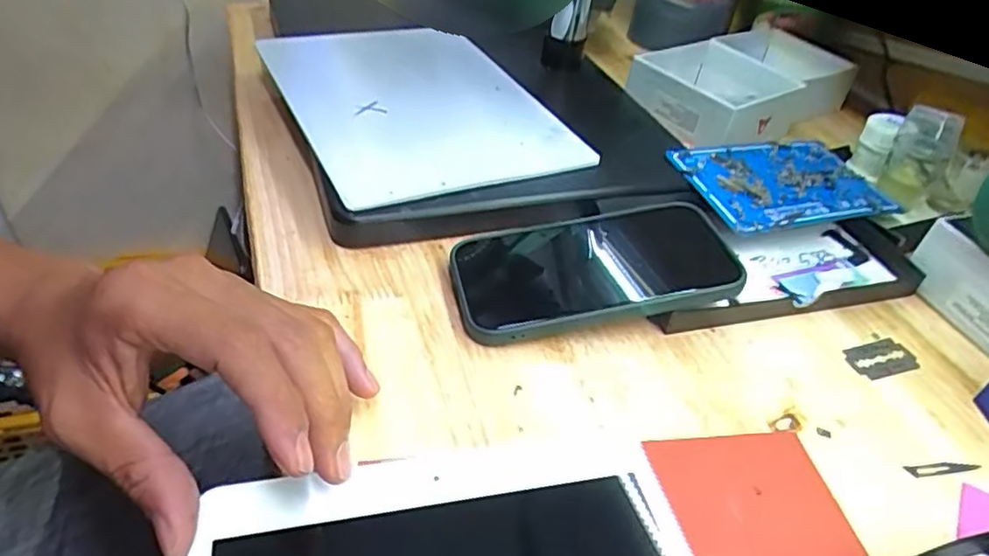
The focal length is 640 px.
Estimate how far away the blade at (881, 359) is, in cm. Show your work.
Edge pixels: (851, 368), (911, 352)
Real span ≈ 3.3 cm
Span in pixels = sqrt((911 - 851)^2 + (368 - 352)^2) = 62 px
Depth = focal length * real span / span in pixels = 640 * 3.3 / 62 = 34.1 cm
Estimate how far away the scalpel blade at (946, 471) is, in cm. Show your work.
Edge pixels: (907, 473), (980, 465)
Real span ≈ 3.3 cm
Span in pixels = sqrt((980 - 907)^2 + (473 - 465)^2) = 73 px
Depth = focal length * real span / span in pixels = 640 * 3.3 / 73 = 28.9 cm
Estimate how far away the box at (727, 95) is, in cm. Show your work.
Edge pixels: (625, 91), (858, 67)
Real span ≈ 19.6 cm
Span in pixels = sqrt((858 - 625)^2 + (91 - 67)^2) = 234 px
Depth = focal length * real span / span in pixels = 640 * 19.6 / 234 = 53.6 cm
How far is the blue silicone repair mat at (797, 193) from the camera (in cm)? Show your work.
Edge pixels: (666, 152), (900, 211)
Real span ≈ 16.3 cm
Span in pixels = sqrt((900 - 666)^2 + (211 - 152)^2) = 241 px
Depth = focal length * real span / span in pixels = 640 * 16.3 / 241 = 43.3 cm
